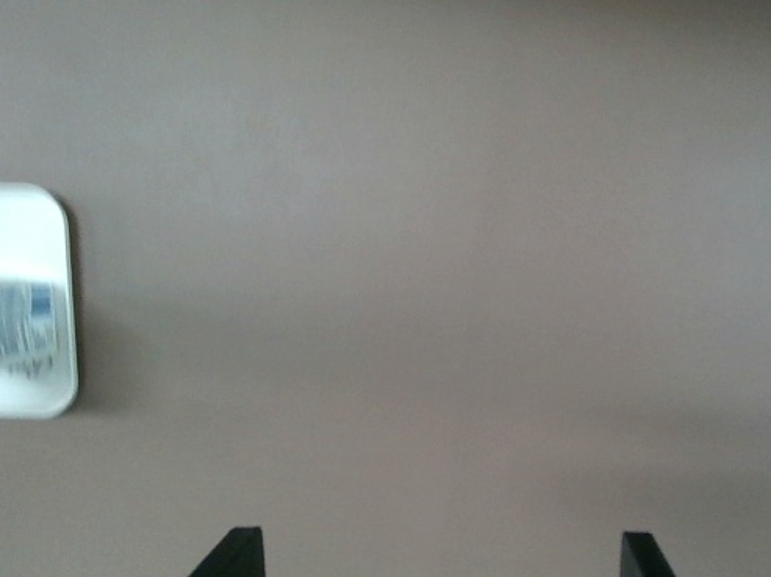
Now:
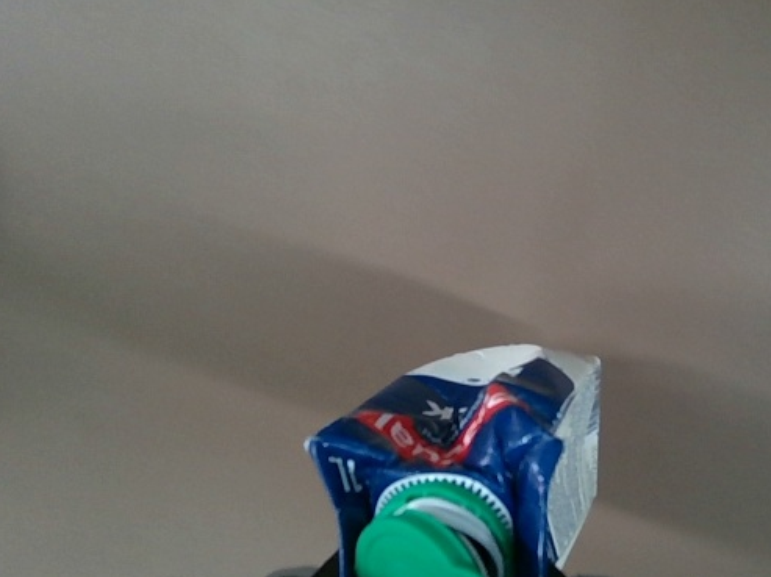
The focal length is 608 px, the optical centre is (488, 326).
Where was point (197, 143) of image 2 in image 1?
[260, 192]
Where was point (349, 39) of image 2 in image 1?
[346, 116]
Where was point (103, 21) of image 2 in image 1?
[194, 132]
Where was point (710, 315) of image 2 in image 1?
[584, 231]
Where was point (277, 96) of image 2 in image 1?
[307, 155]
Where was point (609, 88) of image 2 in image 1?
[497, 116]
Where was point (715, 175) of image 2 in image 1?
[566, 152]
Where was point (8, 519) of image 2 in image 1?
[142, 490]
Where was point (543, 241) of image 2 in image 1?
[479, 209]
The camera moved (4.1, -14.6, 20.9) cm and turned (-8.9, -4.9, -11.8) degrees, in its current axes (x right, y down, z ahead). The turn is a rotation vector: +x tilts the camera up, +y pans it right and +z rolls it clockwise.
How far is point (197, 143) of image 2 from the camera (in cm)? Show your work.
Match in image 1: (260, 192)
Lens distortion: small
Without the rotation = (260, 192) rotated by (8.9, 4.9, 11.8) degrees = (349, 54)
Disparity in x = 349 - 197 = 152 px
Pixels from centre = 349 - 488 = -139 px
Depth = (focal length * move right - pixels from centre * move ahead) / disparity = (608 * 4.1 - (-139) * 20.9) / 152 = (2492.8 - (-2905.1)) / 152 = 5397.9 / 152 = 35.5 cm
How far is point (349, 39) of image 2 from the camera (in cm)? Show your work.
Match in image 1: (346, 116)
Lens distortion: small
Without the rotation = (346, 116) rotated by (8.9, 4.9, 11.8) degrees = (450, -14)
Disparity in x = 450 - 349 = 101 px
Pixels from centre = 450 - 488 = -38 px
Depth = (focal length * move right - pixels from centre * move ahead) / disparity = (608 * 4.1 - (-38) * 20.9) / 101 = (2492.8 - (-794.2)) / 101 = 3287 / 101 = 32.5 cm
